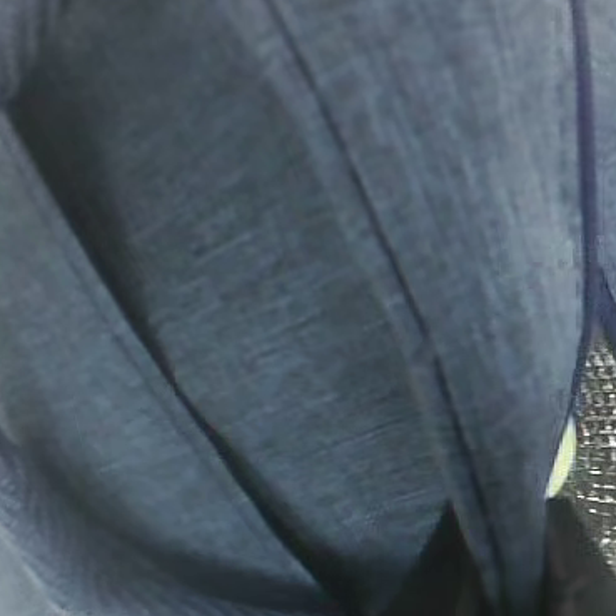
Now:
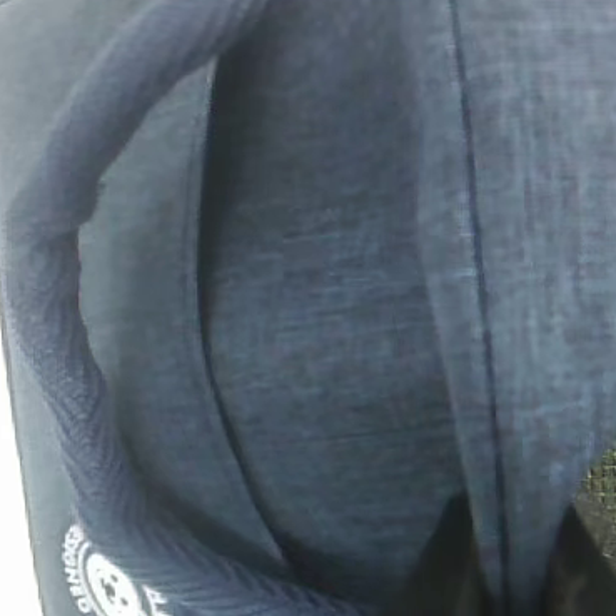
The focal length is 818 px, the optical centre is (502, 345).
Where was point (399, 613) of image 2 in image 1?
on the gripper
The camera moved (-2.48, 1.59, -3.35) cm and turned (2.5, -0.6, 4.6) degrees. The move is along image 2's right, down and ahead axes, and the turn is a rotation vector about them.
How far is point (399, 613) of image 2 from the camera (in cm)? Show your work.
In image 1: it moves with the camera, so can't triangulate
Estimated depth: about 8.6 cm
